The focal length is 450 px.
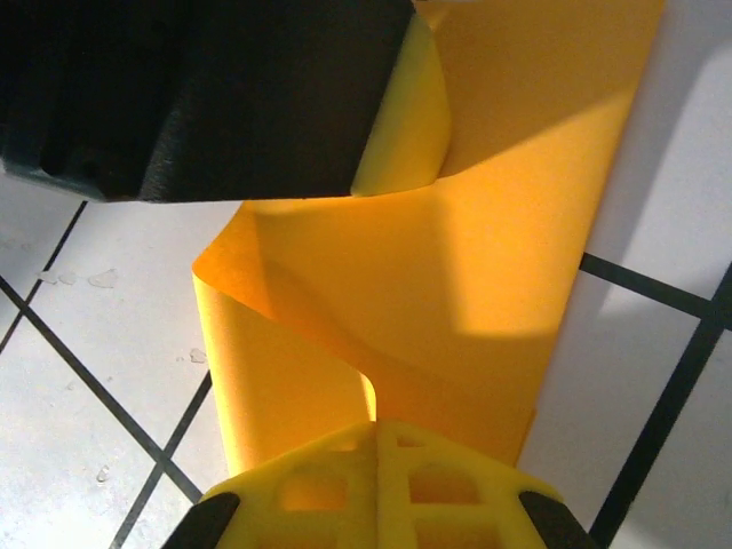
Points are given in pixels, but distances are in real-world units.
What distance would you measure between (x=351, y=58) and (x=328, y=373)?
2.69 inches

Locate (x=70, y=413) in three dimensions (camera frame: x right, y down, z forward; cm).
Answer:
(-10.0, 4.6, 15.2)

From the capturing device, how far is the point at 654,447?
0.084 meters

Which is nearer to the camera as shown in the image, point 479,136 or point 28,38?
point 28,38

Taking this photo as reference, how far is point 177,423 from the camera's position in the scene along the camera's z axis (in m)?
0.132

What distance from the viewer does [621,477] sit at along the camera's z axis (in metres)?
0.085

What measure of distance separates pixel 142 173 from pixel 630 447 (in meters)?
0.102

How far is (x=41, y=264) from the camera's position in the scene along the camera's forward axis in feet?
0.594

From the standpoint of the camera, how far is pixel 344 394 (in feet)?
0.347

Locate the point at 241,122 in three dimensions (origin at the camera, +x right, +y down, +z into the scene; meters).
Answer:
(-0.020, -0.026, 0.074)

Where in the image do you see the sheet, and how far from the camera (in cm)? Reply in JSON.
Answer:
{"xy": [458, 276], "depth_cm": 10.7}

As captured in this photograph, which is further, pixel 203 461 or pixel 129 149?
pixel 203 461

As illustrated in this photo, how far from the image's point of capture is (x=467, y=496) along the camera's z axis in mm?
70

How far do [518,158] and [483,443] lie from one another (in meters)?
0.066

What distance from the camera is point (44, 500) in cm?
14.7

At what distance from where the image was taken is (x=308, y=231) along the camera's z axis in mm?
125

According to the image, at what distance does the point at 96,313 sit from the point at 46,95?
0.111m

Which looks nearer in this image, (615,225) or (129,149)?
(129,149)
